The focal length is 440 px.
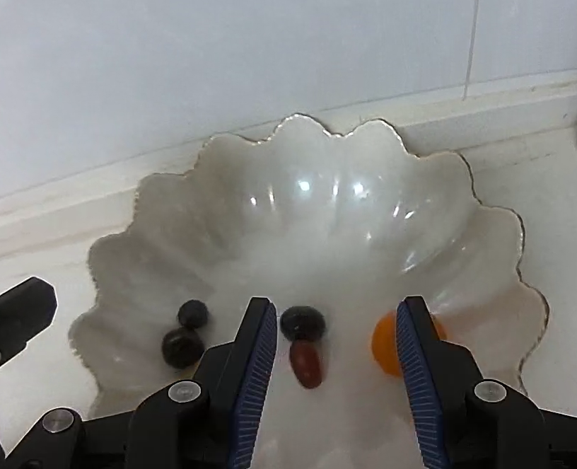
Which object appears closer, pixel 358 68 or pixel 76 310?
pixel 358 68

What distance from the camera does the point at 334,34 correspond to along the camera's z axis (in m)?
0.282

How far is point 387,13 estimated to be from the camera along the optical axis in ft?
0.891

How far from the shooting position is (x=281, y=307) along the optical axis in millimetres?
308

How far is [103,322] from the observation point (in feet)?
0.878

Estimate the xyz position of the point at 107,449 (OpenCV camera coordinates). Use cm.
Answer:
(-3.5, 4.1, 7.0)

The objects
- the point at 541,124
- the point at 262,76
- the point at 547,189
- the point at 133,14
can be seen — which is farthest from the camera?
the point at 541,124

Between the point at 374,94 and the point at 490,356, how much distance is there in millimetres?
216

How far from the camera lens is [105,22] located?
24.5cm

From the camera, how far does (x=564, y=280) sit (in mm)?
284

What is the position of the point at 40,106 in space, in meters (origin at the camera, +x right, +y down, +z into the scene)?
(-0.193, -0.091, 0.286)

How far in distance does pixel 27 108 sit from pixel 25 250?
6.48 inches

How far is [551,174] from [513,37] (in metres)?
0.129

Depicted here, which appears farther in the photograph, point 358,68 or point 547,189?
point 547,189

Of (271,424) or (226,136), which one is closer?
(271,424)

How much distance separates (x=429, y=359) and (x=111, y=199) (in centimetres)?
33.0

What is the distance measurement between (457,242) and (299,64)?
0.168m

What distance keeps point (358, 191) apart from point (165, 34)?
0.587 ft

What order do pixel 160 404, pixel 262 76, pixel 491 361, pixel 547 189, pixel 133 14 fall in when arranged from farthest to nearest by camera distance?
pixel 547 189 → pixel 262 76 → pixel 133 14 → pixel 491 361 → pixel 160 404

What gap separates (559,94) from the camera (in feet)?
1.098

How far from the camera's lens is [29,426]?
28.5 cm

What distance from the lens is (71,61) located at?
0.263 m

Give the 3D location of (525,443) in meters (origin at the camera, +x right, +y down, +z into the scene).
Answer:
(0.039, 0.037, 0.060)
